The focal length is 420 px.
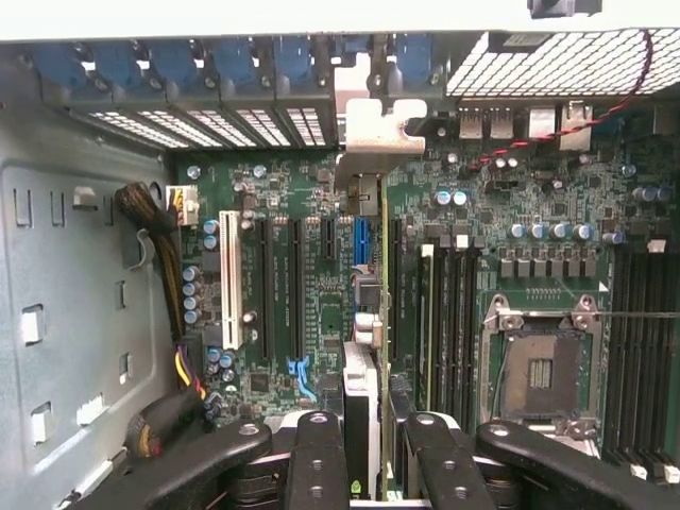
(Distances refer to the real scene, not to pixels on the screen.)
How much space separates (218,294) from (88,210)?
101 mm

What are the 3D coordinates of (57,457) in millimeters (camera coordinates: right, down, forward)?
(-111, 78, 164)

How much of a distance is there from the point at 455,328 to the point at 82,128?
0.744 feet

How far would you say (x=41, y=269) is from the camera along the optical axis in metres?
0.157

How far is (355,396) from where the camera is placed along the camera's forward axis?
0.419 ft

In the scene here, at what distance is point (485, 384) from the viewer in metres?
0.269

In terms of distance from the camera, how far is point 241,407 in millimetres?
275

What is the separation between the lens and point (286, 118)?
17.8cm

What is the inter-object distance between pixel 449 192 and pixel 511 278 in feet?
0.221

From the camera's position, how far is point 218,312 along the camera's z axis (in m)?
0.271

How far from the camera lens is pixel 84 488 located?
177mm

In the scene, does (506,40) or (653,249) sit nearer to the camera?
(506,40)

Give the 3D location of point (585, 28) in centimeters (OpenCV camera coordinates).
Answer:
(6.6, -6.2, 11.0)

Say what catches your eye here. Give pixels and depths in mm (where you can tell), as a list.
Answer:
- empty processor socket (542, 372): 268 mm
- green motherboard (319, 320): 269 mm
- gpu (383, 320)

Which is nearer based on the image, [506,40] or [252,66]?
[506,40]

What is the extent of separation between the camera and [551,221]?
0.852ft

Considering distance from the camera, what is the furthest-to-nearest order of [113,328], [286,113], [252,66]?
[113,328] > [286,113] > [252,66]
